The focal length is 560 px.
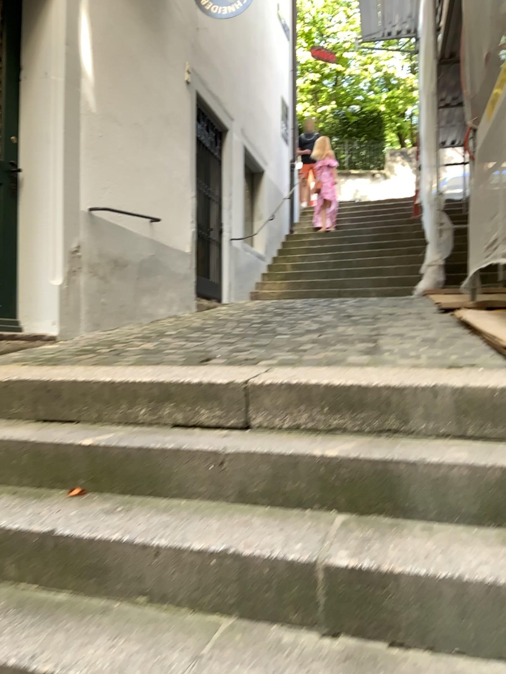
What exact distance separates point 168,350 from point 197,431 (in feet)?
3.71

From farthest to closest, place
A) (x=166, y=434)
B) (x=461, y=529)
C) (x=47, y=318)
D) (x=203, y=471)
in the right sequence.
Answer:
(x=47, y=318) → (x=166, y=434) → (x=203, y=471) → (x=461, y=529)

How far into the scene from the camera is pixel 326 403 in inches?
71.3

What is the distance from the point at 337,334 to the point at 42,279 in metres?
1.94

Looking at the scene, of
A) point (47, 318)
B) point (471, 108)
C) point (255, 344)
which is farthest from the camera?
point (471, 108)

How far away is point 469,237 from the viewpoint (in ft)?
13.3

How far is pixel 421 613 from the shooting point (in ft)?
3.91

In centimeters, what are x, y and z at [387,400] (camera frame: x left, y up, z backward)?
(-42, -20, -175)

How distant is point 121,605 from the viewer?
138cm

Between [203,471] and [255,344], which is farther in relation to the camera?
[255,344]

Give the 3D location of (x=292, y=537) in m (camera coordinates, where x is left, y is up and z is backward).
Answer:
(-0.09, -0.50, -1.38)

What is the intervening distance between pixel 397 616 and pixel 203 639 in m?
0.43

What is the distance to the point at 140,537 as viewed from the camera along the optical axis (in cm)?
142

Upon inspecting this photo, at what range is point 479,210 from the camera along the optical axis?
3854mm

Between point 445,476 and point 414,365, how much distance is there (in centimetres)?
61

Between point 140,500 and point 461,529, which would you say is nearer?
point 461,529

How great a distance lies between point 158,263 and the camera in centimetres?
498

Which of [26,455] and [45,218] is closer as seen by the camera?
[26,455]

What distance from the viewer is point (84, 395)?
2.10 meters

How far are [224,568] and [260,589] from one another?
0.10 meters

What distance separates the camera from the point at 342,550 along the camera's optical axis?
1302 mm

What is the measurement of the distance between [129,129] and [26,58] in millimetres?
1021

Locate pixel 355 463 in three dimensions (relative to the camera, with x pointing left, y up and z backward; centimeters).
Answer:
(-28, -35, -152)
